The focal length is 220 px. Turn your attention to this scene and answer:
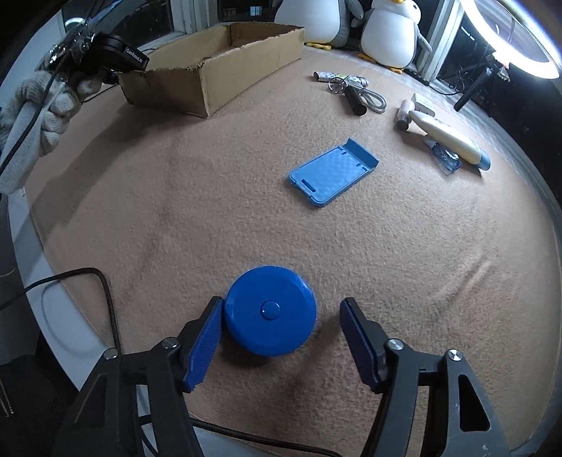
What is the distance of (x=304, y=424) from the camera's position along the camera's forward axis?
0.316 feet

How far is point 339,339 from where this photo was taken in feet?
0.39

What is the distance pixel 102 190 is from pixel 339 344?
0.24 metres

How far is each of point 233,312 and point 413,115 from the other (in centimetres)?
26.9

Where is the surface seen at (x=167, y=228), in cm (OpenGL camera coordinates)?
(-8.2, 1.1, -14.0)

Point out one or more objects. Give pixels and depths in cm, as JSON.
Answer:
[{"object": "blue round disc", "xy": [269, 311], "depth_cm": 10.9}, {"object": "desk", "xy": [398, 266], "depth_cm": 13.9}]

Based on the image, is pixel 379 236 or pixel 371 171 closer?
pixel 379 236

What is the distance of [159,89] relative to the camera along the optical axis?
163 mm

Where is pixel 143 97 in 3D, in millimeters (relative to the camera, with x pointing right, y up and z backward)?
(-175, 185, -183)

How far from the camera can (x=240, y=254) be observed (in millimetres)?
136

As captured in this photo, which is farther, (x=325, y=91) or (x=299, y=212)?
(x=325, y=91)

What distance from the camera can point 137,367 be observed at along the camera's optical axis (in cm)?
5.9

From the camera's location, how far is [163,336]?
112mm

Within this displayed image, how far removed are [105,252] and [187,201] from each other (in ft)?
0.26

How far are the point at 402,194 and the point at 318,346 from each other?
14.3cm

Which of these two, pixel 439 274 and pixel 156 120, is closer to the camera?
pixel 439 274

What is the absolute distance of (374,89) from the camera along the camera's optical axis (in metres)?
0.25

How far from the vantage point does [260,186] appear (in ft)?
0.52
